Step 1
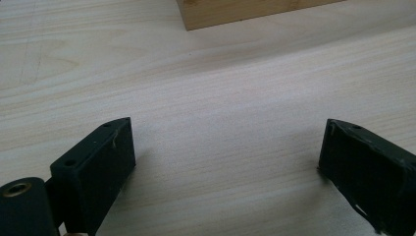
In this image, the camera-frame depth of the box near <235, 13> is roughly 13.6cm.
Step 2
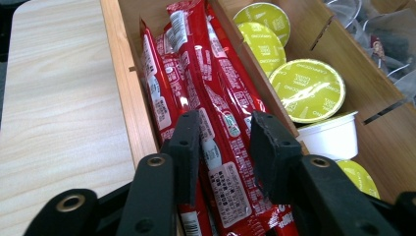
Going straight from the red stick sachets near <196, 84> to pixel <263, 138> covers 5.5cm.
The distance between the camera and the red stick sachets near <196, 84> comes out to 12.0cm.
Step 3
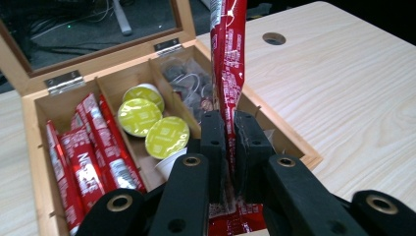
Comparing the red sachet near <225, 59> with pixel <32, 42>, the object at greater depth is pixel <32, 42>.
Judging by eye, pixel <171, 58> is 29.9cm from the camera.
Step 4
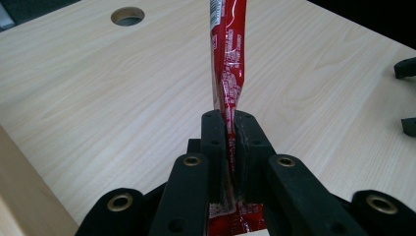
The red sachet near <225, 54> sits 10.3cm from the camera.
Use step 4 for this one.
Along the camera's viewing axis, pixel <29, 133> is 21.1cm out.
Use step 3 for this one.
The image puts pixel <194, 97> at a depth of 25.4cm.
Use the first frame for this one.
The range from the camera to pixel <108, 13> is 14.8cm.
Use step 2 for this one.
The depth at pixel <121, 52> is 12.9cm.
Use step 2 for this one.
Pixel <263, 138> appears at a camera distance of 8.1cm.
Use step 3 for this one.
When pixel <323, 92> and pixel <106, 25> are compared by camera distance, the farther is pixel <106, 25>.
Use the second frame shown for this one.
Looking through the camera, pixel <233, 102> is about 11.8cm away.
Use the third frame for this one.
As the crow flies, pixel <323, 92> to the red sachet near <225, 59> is 31.0cm.
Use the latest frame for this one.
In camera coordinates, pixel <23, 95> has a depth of 23.5cm.
